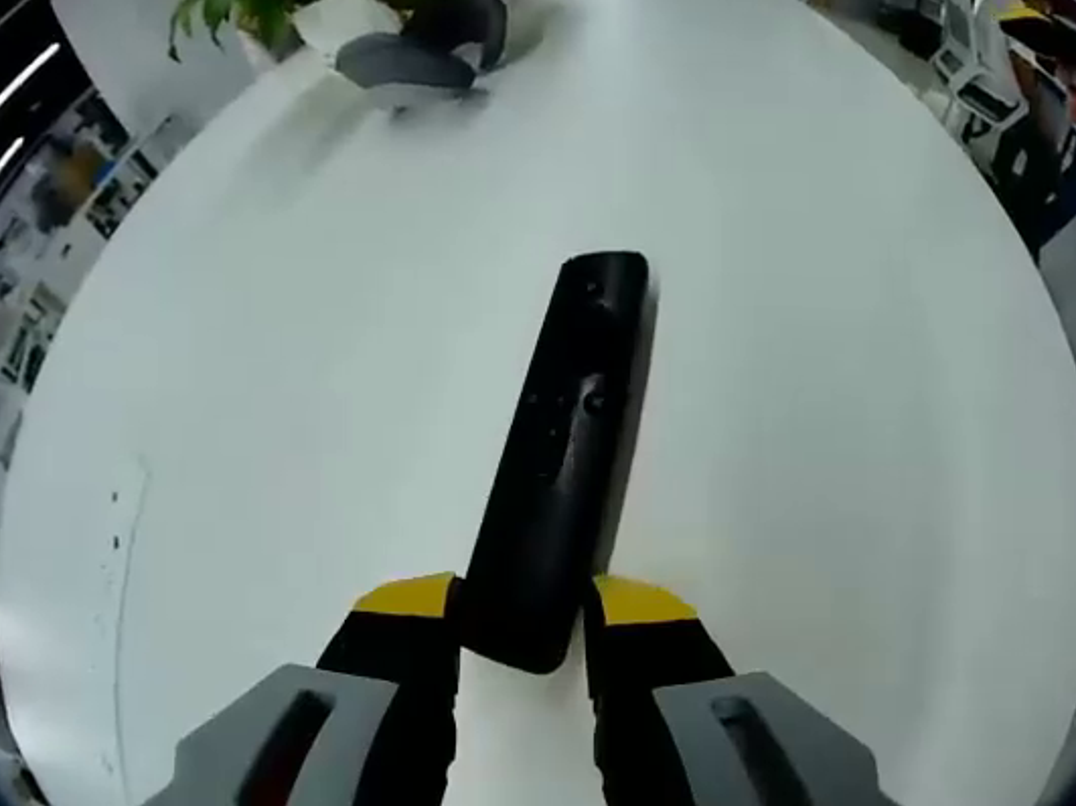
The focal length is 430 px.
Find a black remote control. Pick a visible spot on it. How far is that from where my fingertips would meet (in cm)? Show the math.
Where the fingertips would meet: at (519, 528), depth ≈ 12.4 cm
Black remote control: at (535, 545), depth ≈ 10.9 cm
Forward = object depth - fingertip depth = 10.9 - 12.4 = -1.5 cm
Right of the fingertips ≈ 0.5 cm
Down from the fingertips ≈ -0.1 cm
Total distance = √(forward² + right² + down²) = √((-1.5)² + 0.5² + (-0.1)²) = 1.6 cm
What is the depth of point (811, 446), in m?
0.123
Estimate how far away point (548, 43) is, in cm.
33.4
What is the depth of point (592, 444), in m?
0.121
